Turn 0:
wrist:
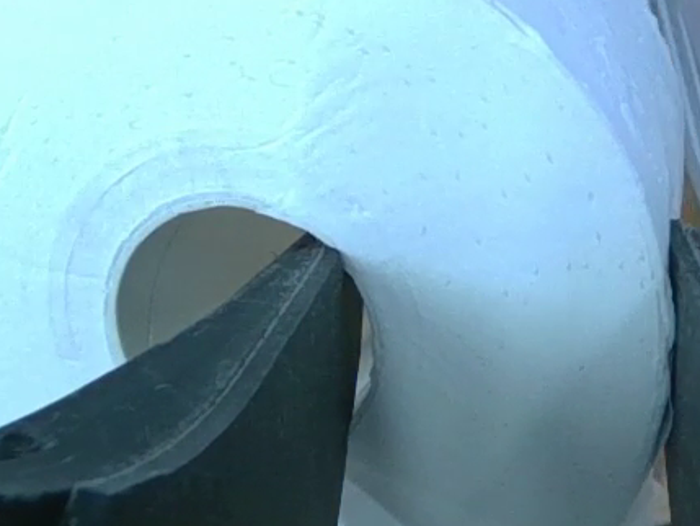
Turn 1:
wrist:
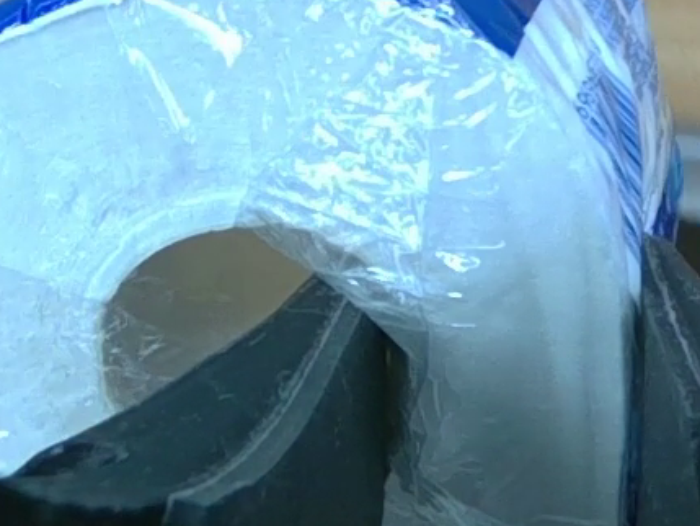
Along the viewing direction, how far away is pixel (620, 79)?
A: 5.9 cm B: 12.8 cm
B: 12.8 cm
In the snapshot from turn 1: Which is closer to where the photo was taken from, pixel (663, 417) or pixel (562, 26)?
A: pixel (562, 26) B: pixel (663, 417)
B: pixel (663, 417)
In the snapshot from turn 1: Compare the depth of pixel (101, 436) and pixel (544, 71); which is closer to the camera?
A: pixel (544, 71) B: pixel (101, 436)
B: pixel (101, 436)
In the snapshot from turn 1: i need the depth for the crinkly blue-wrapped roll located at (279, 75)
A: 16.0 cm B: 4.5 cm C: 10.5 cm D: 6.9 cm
C: 10.5 cm
